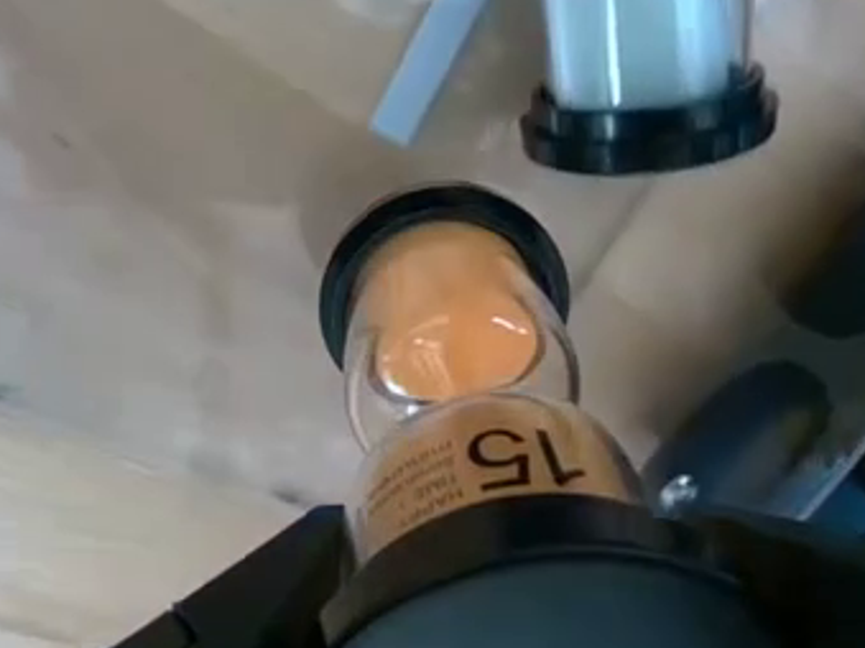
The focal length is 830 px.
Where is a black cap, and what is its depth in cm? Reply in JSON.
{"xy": [598, 141], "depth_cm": 14.6}
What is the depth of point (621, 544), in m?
0.068
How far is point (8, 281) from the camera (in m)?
0.170
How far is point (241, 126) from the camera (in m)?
0.165
